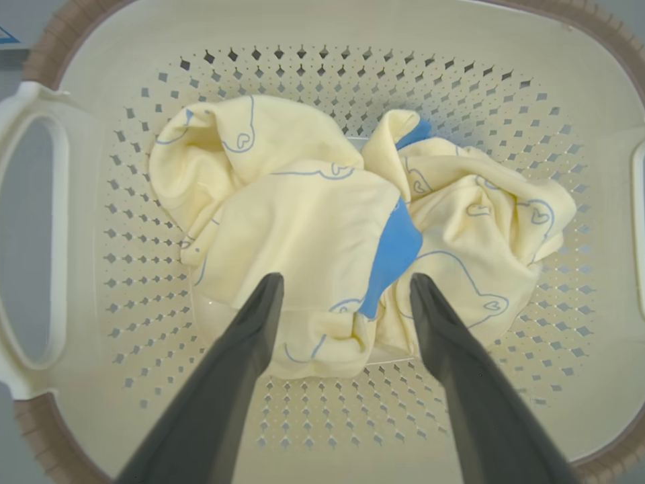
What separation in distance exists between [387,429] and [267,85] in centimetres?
20.9

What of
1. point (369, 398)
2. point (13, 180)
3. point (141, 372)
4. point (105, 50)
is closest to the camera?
point (105, 50)

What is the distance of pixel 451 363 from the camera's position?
2.94 inches

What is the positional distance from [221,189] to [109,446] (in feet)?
0.455

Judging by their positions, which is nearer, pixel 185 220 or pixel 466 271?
pixel 466 271

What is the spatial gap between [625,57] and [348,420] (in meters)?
0.240

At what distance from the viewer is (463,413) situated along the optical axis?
67 millimetres

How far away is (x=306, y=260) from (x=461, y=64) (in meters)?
0.141

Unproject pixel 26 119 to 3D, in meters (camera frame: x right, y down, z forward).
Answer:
(-0.106, -0.044, 0.121)

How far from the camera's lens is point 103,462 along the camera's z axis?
0.417ft

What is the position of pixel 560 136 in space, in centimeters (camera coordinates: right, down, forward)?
(14.6, -6.4, 18.8)

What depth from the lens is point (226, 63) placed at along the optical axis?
175 millimetres

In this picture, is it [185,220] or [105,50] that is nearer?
[105,50]

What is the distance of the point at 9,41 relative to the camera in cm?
22.2

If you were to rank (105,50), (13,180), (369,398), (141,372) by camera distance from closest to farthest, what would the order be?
(105,50) < (141,372) < (369,398) < (13,180)

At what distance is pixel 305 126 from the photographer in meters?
0.207

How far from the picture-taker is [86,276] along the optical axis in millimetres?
151

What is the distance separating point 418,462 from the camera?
16.0 cm

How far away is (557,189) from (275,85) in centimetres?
16.5

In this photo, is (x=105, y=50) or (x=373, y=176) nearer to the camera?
(x=105, y=50)

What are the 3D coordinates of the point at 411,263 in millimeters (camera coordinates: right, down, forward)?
(51, 13, 187)

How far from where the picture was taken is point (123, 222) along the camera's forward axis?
0.581 feet

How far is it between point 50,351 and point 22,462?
205 millimetres
